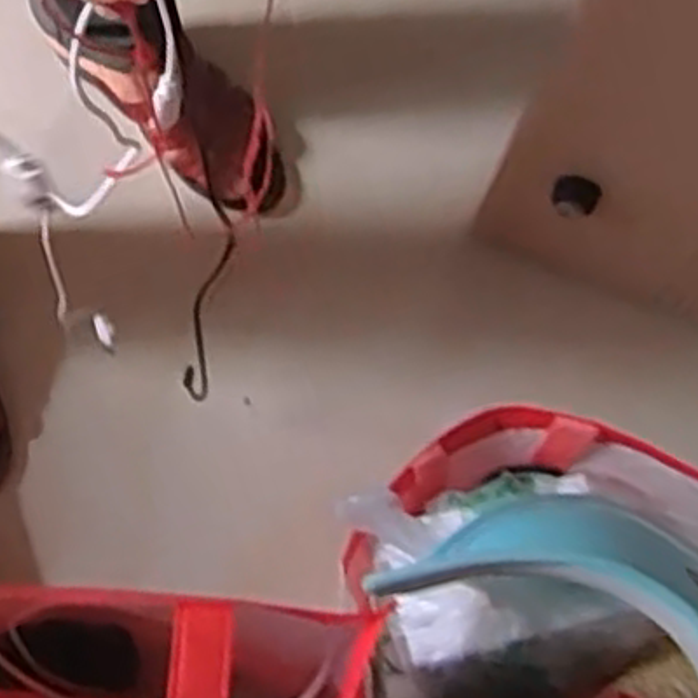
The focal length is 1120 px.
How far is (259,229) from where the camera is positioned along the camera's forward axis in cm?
87.2

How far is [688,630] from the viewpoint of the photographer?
1.913ft

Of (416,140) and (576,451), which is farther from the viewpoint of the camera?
(416,140)

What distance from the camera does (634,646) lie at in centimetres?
70.6

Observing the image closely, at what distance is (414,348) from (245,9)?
0.953ft

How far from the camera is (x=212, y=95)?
85.8 cm

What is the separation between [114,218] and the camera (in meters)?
0.847

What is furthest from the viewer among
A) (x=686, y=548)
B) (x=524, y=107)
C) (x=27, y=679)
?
(x=524, y=107)

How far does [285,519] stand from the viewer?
792 millimetres

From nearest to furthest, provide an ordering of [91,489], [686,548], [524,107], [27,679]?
[27,679] < [686,548] < [91,489] < [524,107]

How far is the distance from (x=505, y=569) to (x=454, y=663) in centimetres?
7.9

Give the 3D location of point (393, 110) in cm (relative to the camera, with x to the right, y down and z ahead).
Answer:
(3.4, -18.8, 88.4)

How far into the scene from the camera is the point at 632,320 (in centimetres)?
85.4

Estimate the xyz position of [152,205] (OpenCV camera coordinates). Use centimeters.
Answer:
(-15.1, -11.1, 85.1)

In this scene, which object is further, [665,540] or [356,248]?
[356,248]

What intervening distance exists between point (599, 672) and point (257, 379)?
0.299 metres

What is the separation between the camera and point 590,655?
70.7 cm

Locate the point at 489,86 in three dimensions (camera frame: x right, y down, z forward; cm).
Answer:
(10.7, -20.4, 87.5)

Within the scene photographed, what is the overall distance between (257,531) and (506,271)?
26.8 cm

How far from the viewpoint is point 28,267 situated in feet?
2.708

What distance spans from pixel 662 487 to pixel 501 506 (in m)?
0.114

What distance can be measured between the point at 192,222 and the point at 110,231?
63mm

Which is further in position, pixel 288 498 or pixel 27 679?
pixel 288 498
